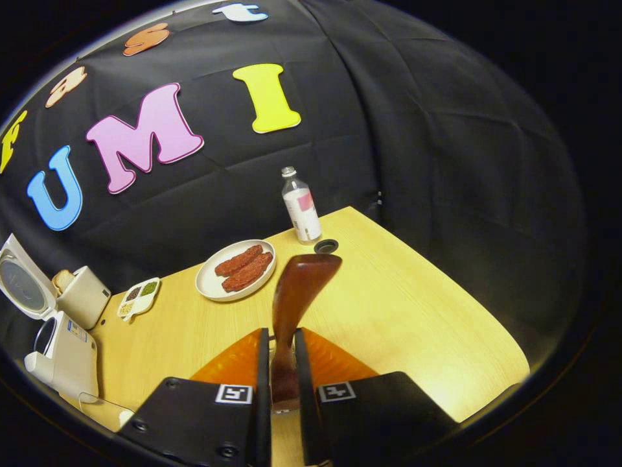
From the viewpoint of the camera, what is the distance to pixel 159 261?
57.3cm

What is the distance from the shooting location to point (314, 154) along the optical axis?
0.66m

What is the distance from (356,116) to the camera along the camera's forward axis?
65.4cm

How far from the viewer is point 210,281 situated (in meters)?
0.43

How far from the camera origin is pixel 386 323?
25.0cm

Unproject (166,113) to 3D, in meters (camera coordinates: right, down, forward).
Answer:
(-0.408, -0.419, 0.403)

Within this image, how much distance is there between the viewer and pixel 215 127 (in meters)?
0.49

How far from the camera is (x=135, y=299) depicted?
1.284 ft

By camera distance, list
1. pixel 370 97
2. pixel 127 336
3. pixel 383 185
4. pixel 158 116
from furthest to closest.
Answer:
pixel 383 185 → pixel 370 97 → pixel 158 116 → pixel 127 336

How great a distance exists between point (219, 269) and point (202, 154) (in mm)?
385

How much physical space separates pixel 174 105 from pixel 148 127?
4.40 inches

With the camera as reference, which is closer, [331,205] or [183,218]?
[183,218]

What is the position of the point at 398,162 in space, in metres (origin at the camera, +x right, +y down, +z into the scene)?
(0.325, -0.286, 0.661)

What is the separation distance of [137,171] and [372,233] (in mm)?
689

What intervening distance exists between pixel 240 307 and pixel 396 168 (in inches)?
27.58

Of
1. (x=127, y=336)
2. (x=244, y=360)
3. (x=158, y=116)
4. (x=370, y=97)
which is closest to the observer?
(x=244, y=360)

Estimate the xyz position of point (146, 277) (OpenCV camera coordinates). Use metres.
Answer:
(-0.608, 0.190, 0.583)

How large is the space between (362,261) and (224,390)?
0.36m

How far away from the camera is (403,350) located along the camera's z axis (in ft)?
0.67

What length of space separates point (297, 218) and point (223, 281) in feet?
0.76

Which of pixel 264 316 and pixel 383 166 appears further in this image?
pixel 383 166

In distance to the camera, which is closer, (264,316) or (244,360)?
(244,360)

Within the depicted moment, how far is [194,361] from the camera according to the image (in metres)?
0.24
